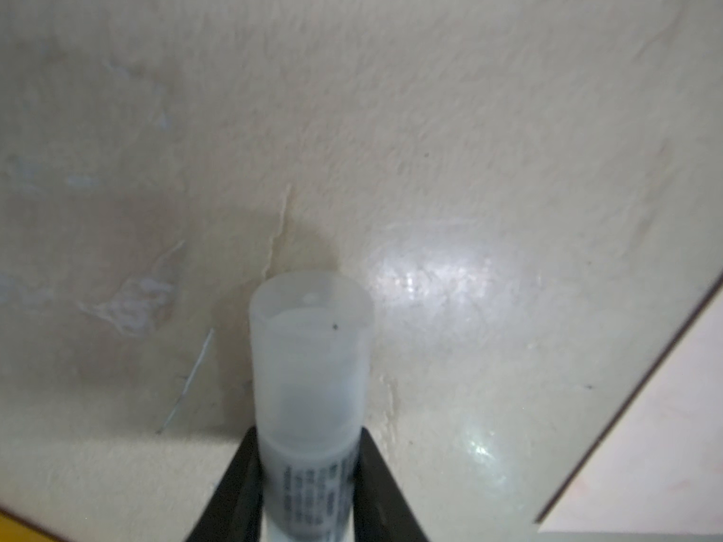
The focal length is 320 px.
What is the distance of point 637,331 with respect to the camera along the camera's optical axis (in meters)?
0.105

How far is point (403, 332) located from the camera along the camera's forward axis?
0.287 feet

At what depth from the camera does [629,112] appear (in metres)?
0.075

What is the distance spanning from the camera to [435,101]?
64 millimetres

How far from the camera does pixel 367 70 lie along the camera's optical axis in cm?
5.9

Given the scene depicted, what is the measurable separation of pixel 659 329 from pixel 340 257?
96mm

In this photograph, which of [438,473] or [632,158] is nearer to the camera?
[632,158]

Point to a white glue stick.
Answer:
(310, 364)

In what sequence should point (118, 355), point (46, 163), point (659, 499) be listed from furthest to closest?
point (659, 499) > point (118, 355) > point (46, 163)

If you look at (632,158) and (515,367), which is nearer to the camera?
(632,158)

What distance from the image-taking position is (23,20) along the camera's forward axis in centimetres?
4.3

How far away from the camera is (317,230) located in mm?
70

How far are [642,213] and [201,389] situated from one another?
0.383 feet

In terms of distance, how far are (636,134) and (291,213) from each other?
2.94 inches

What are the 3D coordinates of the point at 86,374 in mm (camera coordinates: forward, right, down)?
(72, -71, 25)

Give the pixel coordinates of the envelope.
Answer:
(683,407)

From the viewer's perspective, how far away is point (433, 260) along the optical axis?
8.0cm

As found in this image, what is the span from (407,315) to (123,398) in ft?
0.258

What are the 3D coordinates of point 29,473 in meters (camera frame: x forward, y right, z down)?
(0.081, -0.099, 0.057)
